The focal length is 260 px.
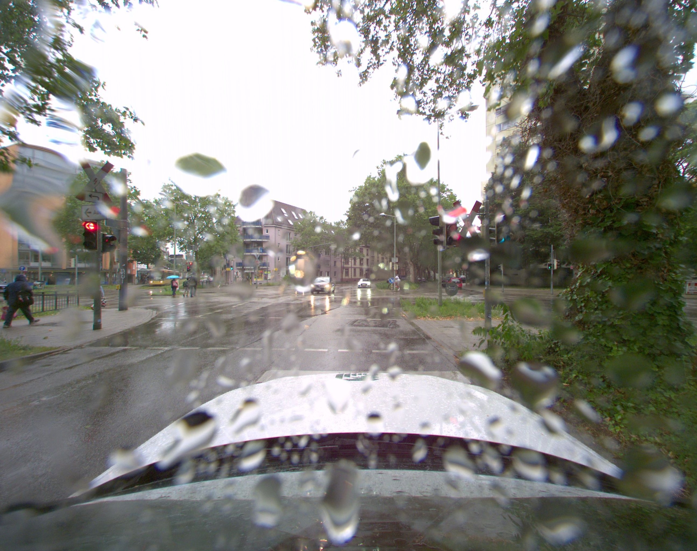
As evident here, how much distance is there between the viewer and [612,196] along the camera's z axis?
81.9 ft

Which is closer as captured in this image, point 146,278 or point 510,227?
point 510,227

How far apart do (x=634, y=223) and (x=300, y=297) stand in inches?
1287

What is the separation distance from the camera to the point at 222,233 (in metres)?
39.6

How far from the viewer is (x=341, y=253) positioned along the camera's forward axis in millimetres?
64830

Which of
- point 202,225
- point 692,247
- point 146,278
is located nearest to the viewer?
point 692,247

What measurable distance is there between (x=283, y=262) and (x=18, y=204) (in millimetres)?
41725

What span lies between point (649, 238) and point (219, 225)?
4621 centimetres

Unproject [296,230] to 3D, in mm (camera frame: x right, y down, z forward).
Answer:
(-11920, -8917, 54515)

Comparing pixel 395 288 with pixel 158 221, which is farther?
pixel 158 221

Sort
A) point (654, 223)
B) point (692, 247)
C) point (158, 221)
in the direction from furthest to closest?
point (158, 221) → point (654, 223) → point (692, 247)

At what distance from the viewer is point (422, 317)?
9.25 metres

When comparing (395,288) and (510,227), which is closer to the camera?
(510,227)

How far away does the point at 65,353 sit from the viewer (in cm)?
527

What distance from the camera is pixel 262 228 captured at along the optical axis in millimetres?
53560

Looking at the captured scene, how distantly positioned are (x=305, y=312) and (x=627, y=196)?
32.5 meters

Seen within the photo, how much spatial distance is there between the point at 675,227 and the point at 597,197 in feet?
18.9

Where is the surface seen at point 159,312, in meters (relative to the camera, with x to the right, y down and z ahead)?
(-8.89, 1.75, 11.92)

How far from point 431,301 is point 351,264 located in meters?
66.2

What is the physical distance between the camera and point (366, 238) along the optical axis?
4280 centimetres

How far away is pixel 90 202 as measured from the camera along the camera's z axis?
7679 millimetres

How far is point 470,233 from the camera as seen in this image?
7.05 m

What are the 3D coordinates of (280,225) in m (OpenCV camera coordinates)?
(-15.24, -10.06, 54.62)
